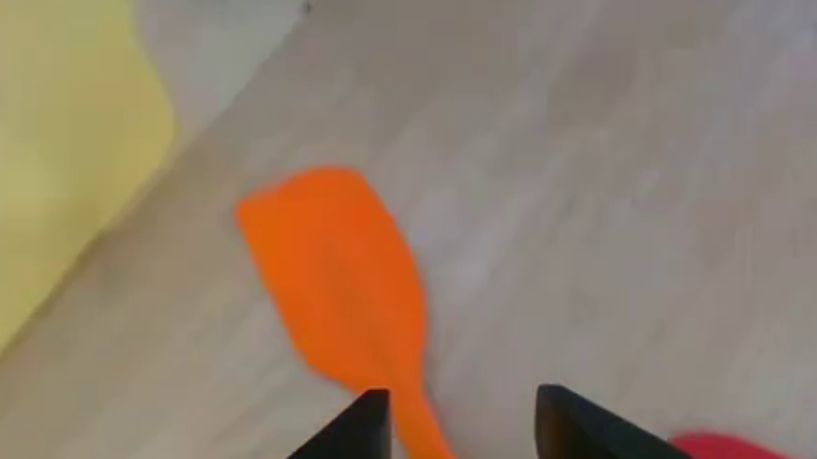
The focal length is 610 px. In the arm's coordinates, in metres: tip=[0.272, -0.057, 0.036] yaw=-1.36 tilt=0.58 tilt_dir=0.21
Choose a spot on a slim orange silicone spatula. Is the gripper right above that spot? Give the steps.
Slim orange silicone spatula: pixel (358, 341)
Going straight down, the gripper lands at: (443, 418)
Error right in the image ≈ -0.022 m
Error up in the image ≈ 0.019 m
Image right, in the arm's axes = (cos(yaw), sin(yaw)) = (cos(-1.36), sin(-1.36)) = (0.209, -0.978)
Image up, in the arm's axes = (-sin(yaw), cos(yaw)) = (0.978, 0.209)
Move = error right × image right + error up × image up = -0.022 × (0.209, -0.978) + 0.019 × (0.978, 0.209) = (0.014, 0.025) m
New position = tip + move = (0.272, -0.057) + (0.014, 0.025) = (0.286, -0.032) m
Distance to move = √(0.014² + 0.025²) = 0.029 m
Lined up (within 0.02 m)? 0.029 ≥ 0.02, so no
